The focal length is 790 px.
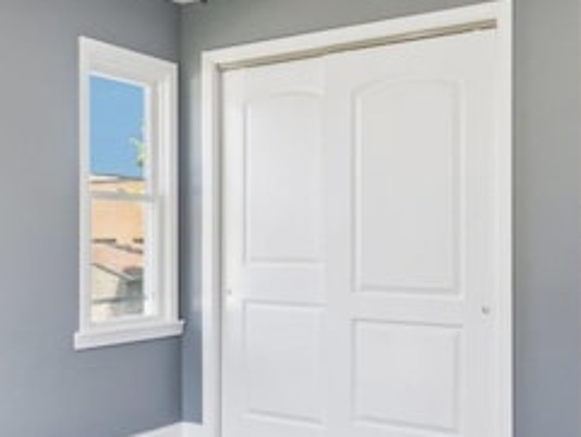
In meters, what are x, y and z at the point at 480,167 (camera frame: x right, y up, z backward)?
(0.87, 0.23, -3.81)

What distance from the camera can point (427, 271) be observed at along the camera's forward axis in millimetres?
3938

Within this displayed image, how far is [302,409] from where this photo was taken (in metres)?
4.34

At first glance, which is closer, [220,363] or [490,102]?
[490,102]

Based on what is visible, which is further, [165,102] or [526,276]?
[165,102]

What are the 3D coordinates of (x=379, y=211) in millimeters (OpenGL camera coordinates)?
(438, 32, -4073)

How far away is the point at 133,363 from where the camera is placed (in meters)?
4.28

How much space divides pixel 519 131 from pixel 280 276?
1.48 m

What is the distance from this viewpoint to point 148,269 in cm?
454

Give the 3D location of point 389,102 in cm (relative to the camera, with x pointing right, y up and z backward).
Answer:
(48, 57, -407)

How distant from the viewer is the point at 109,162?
424 centimetres

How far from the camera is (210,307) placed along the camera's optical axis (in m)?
4.57

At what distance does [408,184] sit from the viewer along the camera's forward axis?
3.99m

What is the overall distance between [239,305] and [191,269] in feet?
1.17

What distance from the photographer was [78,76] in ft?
12.9

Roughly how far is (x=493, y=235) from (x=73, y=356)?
2105mm

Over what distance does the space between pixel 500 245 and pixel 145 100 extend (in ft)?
6.97

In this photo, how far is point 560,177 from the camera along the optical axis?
361 centimetres

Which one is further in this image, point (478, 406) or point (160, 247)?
point (160, 247)

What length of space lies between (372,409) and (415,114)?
1.49 m

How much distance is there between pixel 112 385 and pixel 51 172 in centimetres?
117
